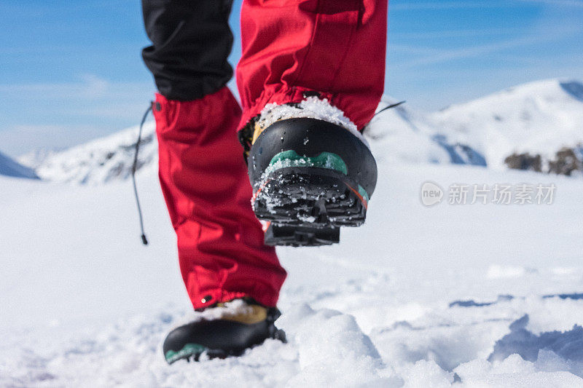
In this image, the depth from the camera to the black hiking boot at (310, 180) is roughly 58.7 cm.
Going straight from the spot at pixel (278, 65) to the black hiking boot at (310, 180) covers 12.4 cm.
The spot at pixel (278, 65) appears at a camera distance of 62.8 cm.
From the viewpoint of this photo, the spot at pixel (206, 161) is 75.3 cm away.
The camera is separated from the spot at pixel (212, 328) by 69.2 cm.
